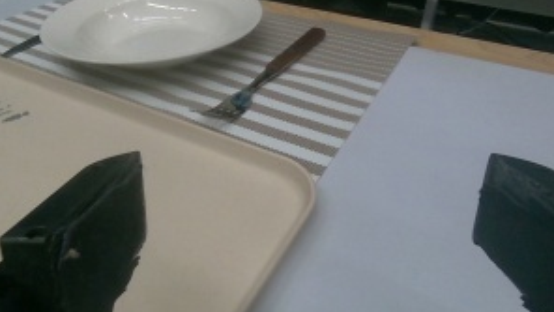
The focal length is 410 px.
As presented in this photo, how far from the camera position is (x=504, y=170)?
0.085 meters

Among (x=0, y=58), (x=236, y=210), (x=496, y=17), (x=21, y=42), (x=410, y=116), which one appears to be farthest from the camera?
(x=496, y=17)

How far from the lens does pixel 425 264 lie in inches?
8.55

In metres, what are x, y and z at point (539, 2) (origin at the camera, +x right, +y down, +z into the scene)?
(0.946, -0.553, 1.469)

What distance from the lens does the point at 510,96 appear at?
1.131ft

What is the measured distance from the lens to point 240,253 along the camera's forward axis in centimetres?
22.0

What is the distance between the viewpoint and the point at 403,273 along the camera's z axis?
213 mm

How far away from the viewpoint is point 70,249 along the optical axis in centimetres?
6.3

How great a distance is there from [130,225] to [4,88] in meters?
0.351

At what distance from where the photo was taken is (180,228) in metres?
0.233

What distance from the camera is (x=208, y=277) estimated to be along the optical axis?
20.8 cm

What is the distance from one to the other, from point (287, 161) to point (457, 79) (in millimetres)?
200

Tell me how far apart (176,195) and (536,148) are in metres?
0.251

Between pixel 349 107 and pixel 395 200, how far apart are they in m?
0.105

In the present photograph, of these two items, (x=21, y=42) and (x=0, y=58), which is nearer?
(x=0, y=58)

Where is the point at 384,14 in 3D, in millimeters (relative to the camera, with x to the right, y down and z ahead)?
(458, -608, 1738)

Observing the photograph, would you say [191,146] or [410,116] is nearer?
[191,146]
